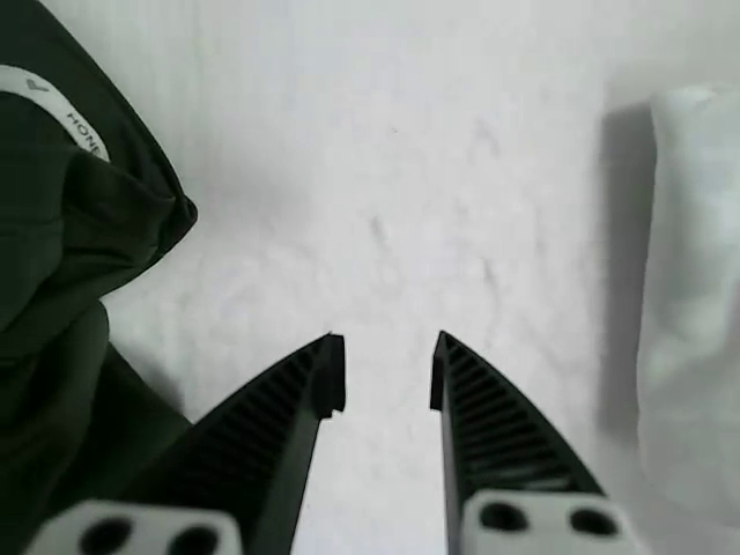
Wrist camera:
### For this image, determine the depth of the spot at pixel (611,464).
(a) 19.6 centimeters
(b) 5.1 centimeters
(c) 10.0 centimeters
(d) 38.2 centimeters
a

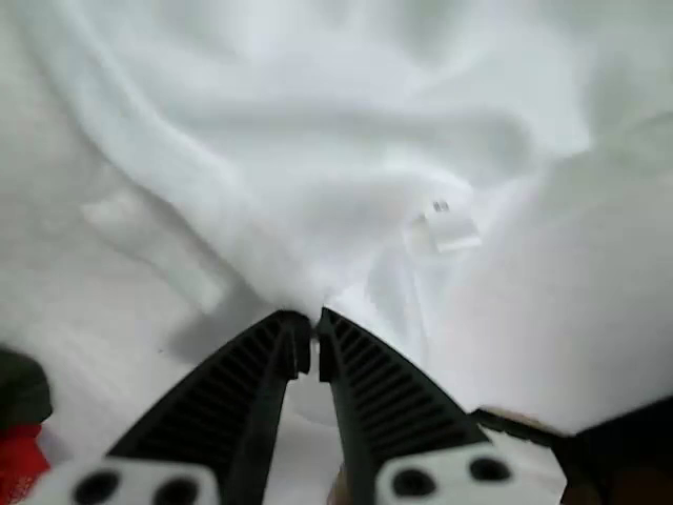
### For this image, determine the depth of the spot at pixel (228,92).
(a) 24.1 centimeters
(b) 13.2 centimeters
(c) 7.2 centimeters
b

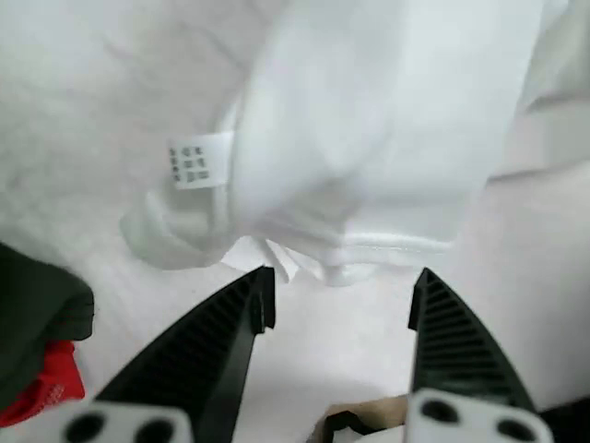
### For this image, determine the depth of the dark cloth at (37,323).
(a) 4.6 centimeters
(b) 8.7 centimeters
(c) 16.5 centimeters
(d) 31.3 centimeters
c

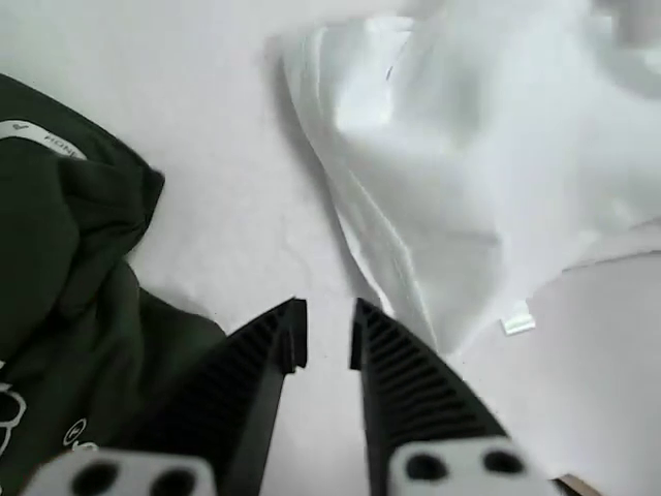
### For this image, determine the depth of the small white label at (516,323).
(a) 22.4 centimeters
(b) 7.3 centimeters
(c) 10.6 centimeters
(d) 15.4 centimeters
a

